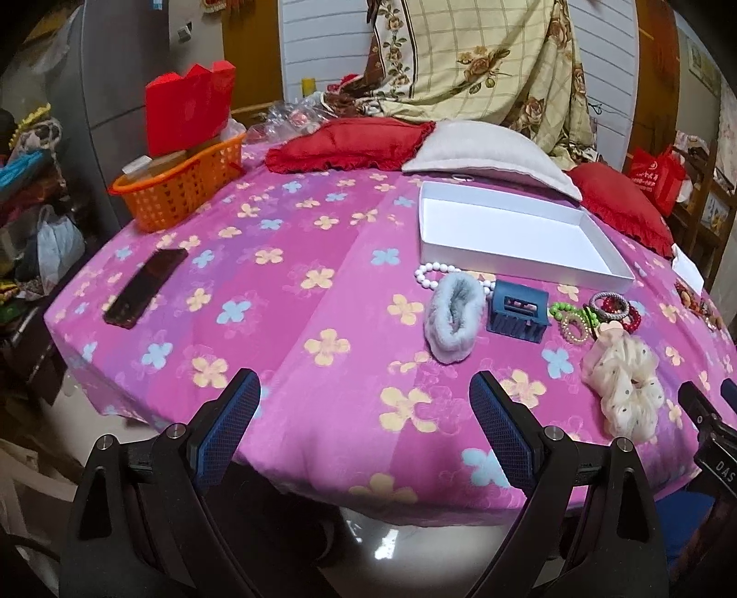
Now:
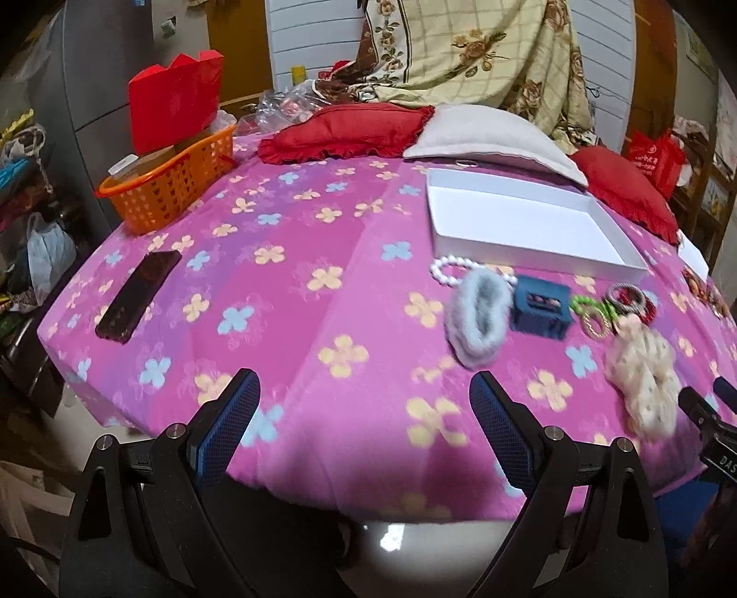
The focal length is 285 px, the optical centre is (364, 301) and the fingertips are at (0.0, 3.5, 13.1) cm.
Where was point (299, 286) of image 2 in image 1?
[293, 285]
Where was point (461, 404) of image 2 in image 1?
[433, 395]
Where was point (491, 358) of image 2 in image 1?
[463, 355]
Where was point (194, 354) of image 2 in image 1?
[193, 340]
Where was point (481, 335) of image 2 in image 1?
[452, 331]
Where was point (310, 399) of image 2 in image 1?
[294, 384]
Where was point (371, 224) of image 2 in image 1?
[364, 232]
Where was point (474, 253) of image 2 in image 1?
[459, 260]
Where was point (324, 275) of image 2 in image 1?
[316, 276]
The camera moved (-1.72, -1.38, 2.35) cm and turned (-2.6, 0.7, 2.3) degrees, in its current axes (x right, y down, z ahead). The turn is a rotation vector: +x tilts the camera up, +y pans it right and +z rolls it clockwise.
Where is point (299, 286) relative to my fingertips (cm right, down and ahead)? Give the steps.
In image 1: (293, 285)
Lens distortion: small
Corrected for the turn = (293, 285) rotated by (2.6, -0.7, -2.3) degrees = (288, 275)
Shift in x = 288 - 299 = -11 px
Pixels from centre = 288 - 364 = -76 px
Depth = (focal length × move right - pixels from centre × move ahead) / shift = (285 × (-1.72) - (-76) × 2.35) / (-11) = (-490.2 - (-178.6)) / (-11) = -311.6 / (-11) = 28.3 cm
Right of the camera = (x - centre x) × depth / focal length = (299 - 364) × 28.3 / 285 = -6.5 cm
Down from the camera = (y - centre y) × depth / focal length = (286 - 301) × 28.3 / 285 = -1.5 cm
Offset = (right, down, depth) - fingertips = (-6.5, -1.5, 28.3) - (0.0, 3.5, 13.1) = (-6.5, -5.0, 15.2) cm
Between the fingers? no
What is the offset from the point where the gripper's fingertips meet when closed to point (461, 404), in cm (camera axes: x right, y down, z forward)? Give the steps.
In image 1: (433, 395)
Lens distortion: too large to triangulate
Depth by eye ≈ 19.5 cm
Right of the camera ≈ 7.3 cm
Down from the camera ≈ 7.8 cm
Offset = (right, down, depth) - fingertips = (7.3, 7.8, 19.5) - (0.0, 3.5, 13.1) = (7.3, 4.3, 6.4) cm
Between the fingers? no
